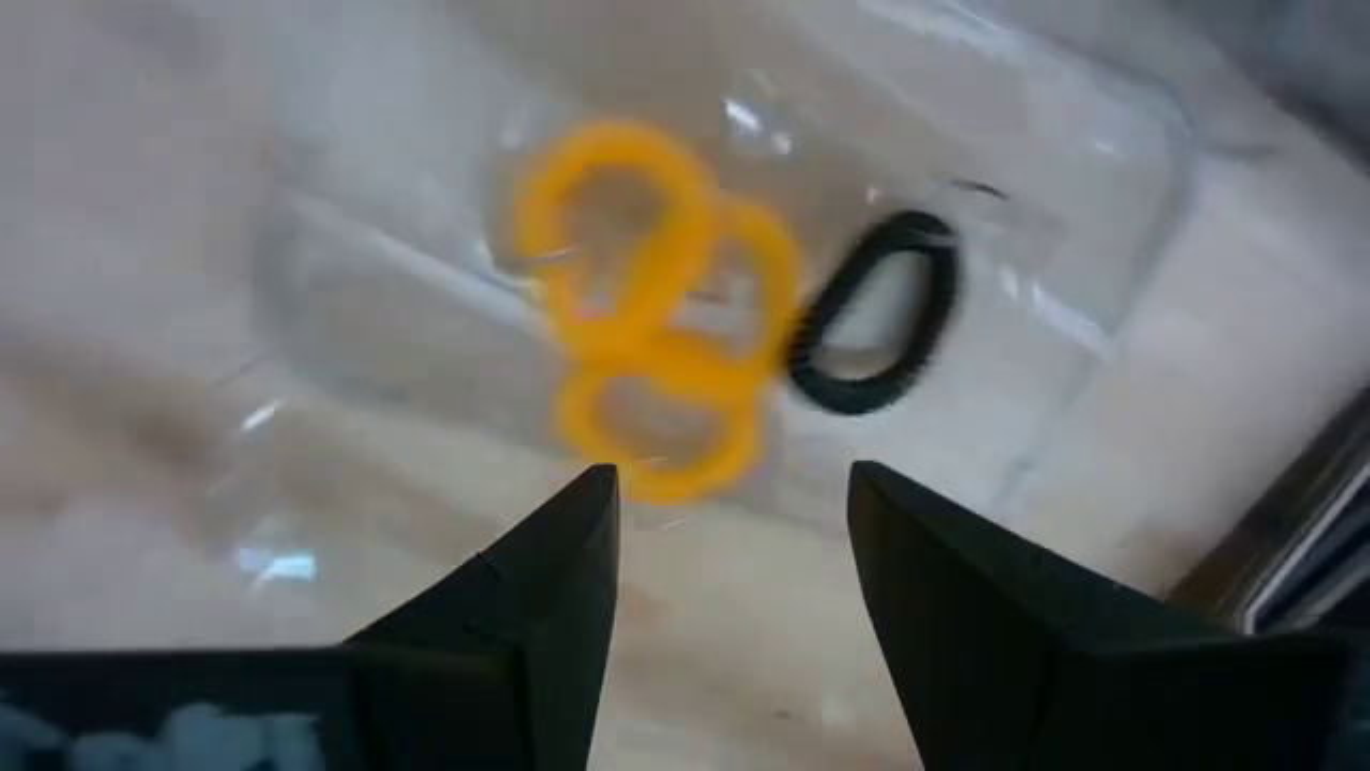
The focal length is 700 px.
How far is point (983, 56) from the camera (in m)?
0.17
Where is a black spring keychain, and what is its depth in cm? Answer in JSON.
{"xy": [910, 234], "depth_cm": 18.9}
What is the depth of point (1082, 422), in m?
0.21
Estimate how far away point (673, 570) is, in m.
0.23
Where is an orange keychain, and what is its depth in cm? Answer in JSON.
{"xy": [626, 343], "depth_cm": 19.8}
